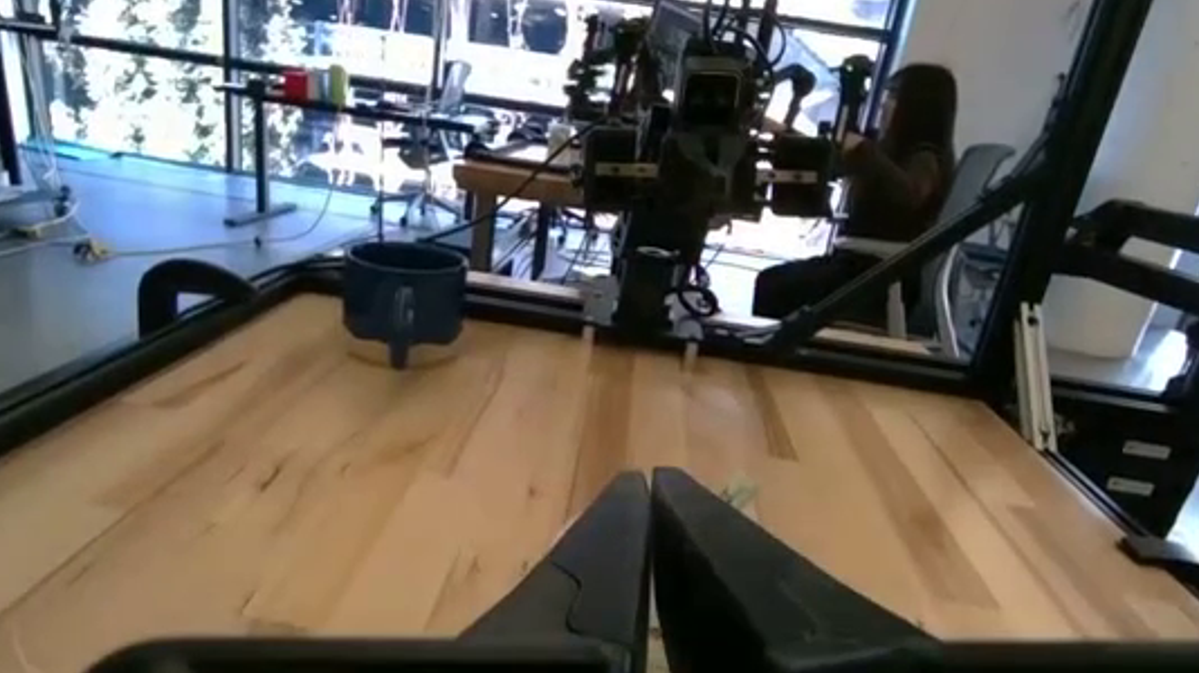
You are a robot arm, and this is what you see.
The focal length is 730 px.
width of the dark blue mug ... 9.9cm.
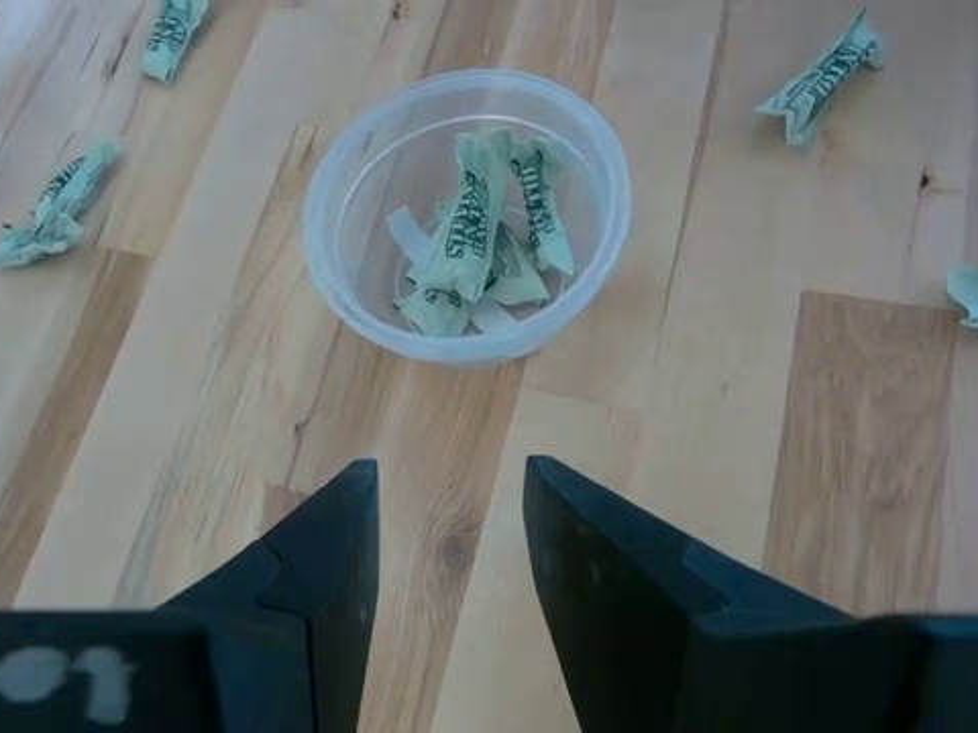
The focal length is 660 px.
width of the translucent plastic cup ... 10.6cm.
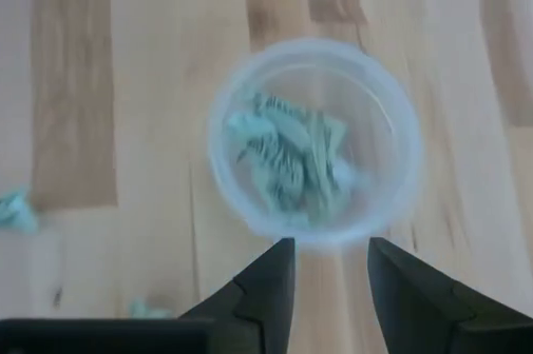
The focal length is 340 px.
width of the small round translucent plastic cup ... 10.7cm.
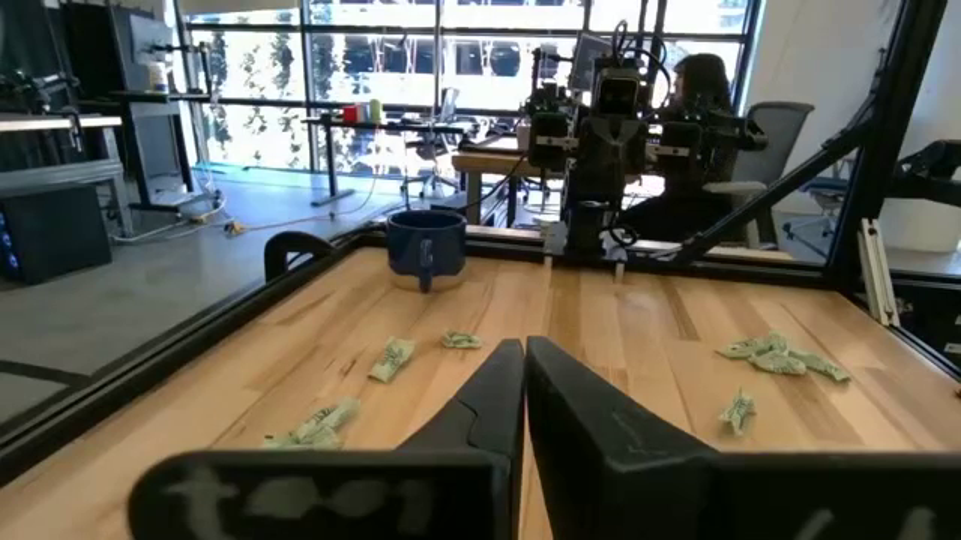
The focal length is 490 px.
width of the glossy dark blue mug ... 9.9cm.
